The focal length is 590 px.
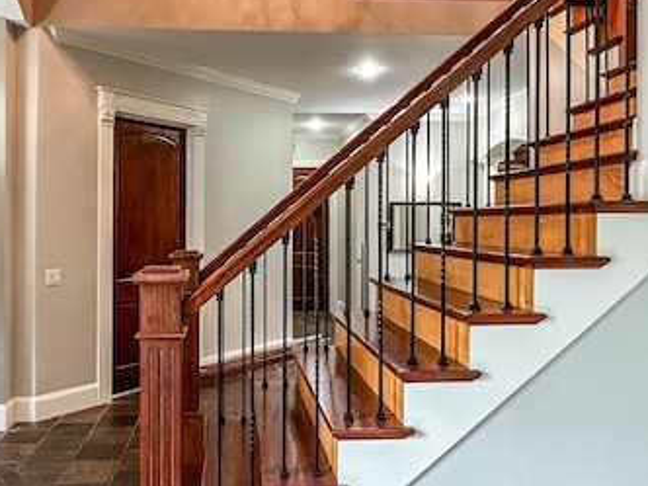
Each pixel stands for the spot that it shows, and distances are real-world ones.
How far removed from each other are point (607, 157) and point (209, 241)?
354 centimetres

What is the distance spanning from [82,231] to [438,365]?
2962 mm

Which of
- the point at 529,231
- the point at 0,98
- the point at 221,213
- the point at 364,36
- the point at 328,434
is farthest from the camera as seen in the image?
the point at 221,213

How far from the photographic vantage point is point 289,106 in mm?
6063

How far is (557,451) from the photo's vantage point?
2.25 m

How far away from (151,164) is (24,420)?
7.32 ft

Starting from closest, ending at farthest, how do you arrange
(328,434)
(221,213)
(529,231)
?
(328,434), (529,231), (221,213)

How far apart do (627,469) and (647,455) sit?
0.08 meters

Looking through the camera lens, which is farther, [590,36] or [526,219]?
[590,36]

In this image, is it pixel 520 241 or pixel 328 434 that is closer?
pixel 328 434

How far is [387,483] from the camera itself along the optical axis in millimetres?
2063

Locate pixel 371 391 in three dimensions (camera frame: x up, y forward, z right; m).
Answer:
(-0.61, 2.51, 0.17)

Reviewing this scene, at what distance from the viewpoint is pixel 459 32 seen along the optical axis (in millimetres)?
4519

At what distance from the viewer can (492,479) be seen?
2192mm

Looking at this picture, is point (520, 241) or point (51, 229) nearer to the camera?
point (520, 241)

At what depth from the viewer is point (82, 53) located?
13.4ft

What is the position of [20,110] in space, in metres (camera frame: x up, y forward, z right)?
(0.92, 3.71, -2.08)

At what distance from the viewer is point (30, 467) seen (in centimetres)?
307

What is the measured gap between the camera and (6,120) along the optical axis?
3.55 metres

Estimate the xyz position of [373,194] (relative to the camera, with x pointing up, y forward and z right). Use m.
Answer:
(0.59, 7.37, 0.53)

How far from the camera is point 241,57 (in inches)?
186

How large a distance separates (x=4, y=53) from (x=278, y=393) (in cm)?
279

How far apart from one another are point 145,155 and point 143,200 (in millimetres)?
375
